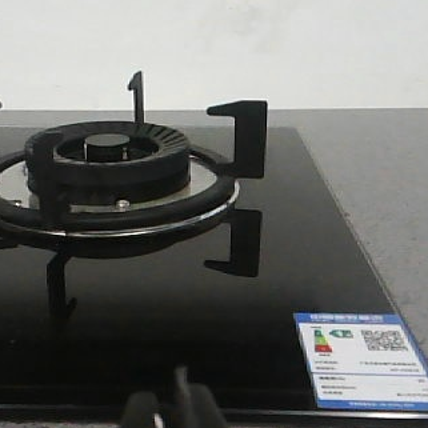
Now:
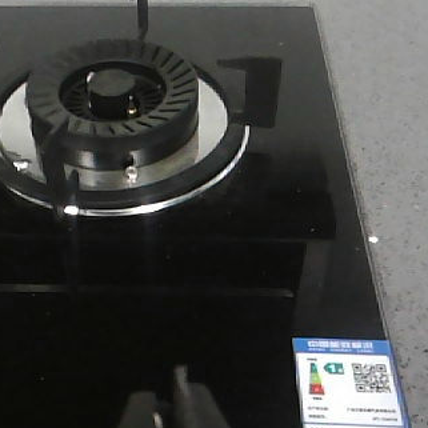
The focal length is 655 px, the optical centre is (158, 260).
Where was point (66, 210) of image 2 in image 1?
[57, 233]
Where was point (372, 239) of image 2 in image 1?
[370, 257]
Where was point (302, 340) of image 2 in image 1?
[303, 314]
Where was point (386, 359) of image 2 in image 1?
[398, 327]
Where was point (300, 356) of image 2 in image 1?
[303, 325]
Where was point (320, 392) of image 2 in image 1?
[328, 350]
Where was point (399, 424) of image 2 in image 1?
[421, 374]
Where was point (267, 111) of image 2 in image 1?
[256, 161]
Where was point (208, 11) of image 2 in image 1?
[200, 131]
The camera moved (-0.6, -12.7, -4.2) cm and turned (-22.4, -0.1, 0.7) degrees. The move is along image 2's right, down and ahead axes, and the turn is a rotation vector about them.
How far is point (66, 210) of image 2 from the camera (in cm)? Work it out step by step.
Same point in image 1: (57, 233)
Lens distortion: small
Without the rotation = (57, 233) rotated by (22.4, 0.1, -0.7) degrees = (46, -41)
Parallax in y = -41 − 210 = -251 px
Pixels from centre = -41 − 260 = -301 px
Depth = (focal length × move down − pixels from centre × move ahead) ÷ parallax = (655 × (-12.7) − (-301) × (-4.2)) ÷ (-251) = (-8318.5 − 1264.2) ÷ (-251) = -9582.7 ÷ (-251) = 38.2 cm
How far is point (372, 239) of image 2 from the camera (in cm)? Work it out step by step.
Same point in image 1: (370, 257)
Lens distortion: small
Without the rotation = (370, 257) rotated by (22.4, 0.1, -0.7) degrees = (388, -17)
Parallax in y = -17 − 239 = -256 px
Pixels from centre = -17 − 260 = -277 px
Depth = (focal length × move down − pixels from centre × move ahead) ÷ parallax = (655 × (-12.7) − (-277) × (-4.2)) ÷ (-256) = (-8318.5 − 1163.4) ÷ (-256) = -9481.9 ÷ (-256) = 37.0 cm
